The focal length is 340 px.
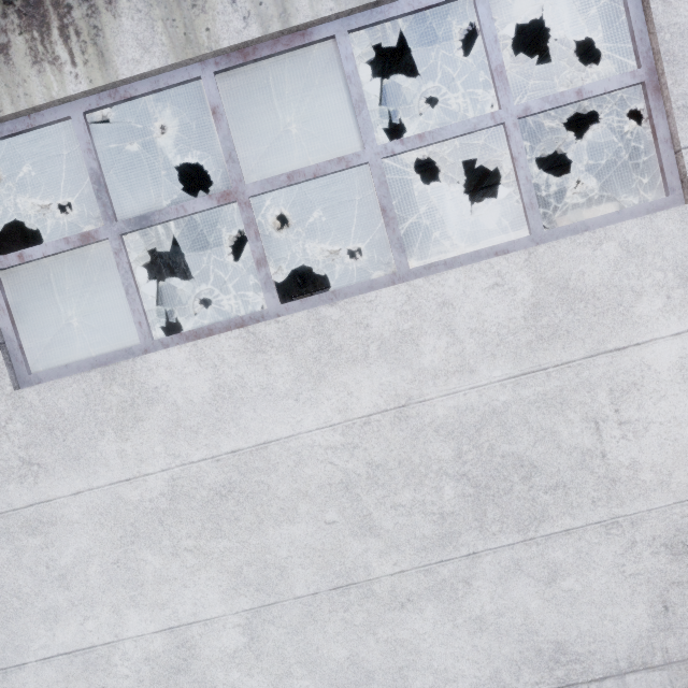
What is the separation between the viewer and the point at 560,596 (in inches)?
112

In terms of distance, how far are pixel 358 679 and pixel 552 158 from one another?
1570 cm

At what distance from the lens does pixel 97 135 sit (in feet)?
15.6

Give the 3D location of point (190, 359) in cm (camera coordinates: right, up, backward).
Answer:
(-124, -13, -279)

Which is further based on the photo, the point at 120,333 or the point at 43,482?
the point at 120,333

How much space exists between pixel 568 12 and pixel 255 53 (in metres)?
5.31

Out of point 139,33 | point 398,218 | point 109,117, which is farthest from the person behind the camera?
point 398,218

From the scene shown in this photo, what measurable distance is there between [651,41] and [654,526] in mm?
3794

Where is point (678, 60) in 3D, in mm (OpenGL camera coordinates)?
(2513, 2126, -2582)

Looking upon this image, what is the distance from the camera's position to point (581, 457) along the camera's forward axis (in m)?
2.77

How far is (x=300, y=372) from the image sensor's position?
2781mm

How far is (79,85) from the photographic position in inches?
106

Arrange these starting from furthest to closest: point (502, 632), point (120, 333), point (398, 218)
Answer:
point (398, 218)
point (120, 333)
point (502, 632)

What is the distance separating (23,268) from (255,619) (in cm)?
515

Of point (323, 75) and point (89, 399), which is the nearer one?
point (89, 399)

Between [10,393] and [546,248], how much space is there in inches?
177

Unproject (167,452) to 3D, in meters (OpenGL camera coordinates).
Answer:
(-1.46, -0.89, -2.84)

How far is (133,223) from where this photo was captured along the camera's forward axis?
2799 mm

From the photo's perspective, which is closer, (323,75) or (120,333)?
(323,75)

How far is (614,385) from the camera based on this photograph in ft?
8.97

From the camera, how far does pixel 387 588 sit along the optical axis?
287 cm

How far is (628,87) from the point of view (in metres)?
2.69

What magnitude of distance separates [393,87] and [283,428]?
19.6 ft
